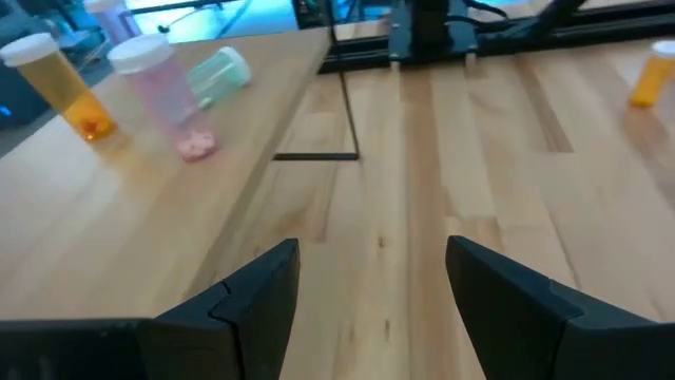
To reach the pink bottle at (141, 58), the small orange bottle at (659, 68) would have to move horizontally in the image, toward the left.
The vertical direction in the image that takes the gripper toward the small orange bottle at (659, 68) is up.
